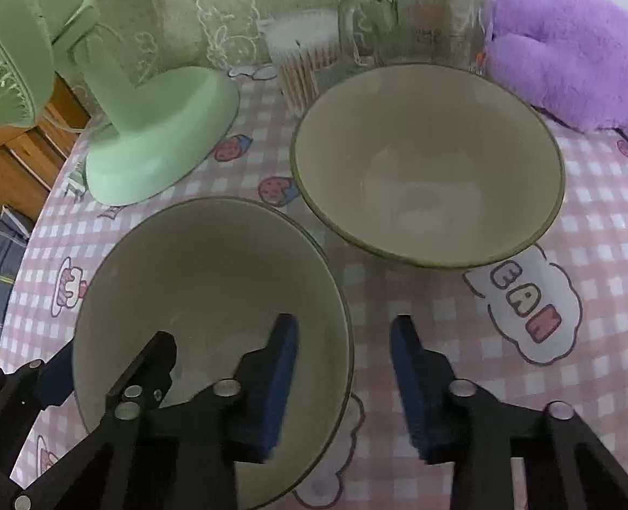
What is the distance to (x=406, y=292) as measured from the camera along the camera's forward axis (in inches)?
6.97

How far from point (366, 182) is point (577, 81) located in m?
0.191

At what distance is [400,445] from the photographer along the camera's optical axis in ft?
0.469

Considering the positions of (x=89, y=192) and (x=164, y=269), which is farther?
(x=89, y=192)

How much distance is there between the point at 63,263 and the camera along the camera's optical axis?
9.37 inches

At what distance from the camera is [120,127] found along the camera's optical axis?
0.253 meters

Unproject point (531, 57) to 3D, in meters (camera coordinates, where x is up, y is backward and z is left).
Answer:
(0.149, -0.179, -0.161)

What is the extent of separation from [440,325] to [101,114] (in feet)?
1.433

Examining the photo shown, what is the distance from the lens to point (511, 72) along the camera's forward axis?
0.192 m

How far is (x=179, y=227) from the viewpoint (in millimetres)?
144

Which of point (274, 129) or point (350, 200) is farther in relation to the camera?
point (274, 129)

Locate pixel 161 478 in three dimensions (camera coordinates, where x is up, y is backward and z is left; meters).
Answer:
(-0.055, -0.063, 0.039)

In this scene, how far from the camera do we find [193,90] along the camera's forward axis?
0.268 metres

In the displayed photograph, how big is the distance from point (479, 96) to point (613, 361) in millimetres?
175

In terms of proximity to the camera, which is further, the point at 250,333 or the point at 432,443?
the point at 250,333

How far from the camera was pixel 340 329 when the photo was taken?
105 millimetres

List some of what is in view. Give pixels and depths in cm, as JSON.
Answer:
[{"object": "pink checked tablecloth", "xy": [617, 357], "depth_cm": 12.9}]

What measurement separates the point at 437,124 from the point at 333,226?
9.7 cm
